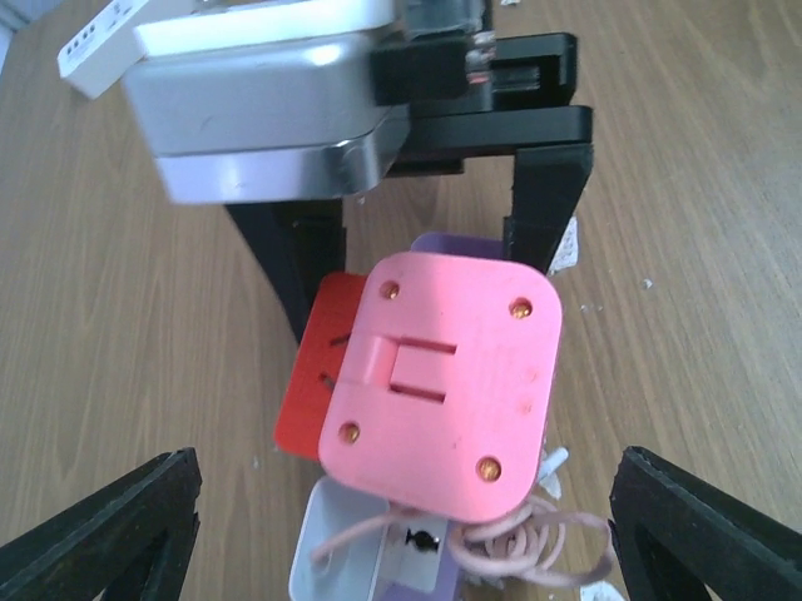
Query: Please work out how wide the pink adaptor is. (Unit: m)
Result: 0.053
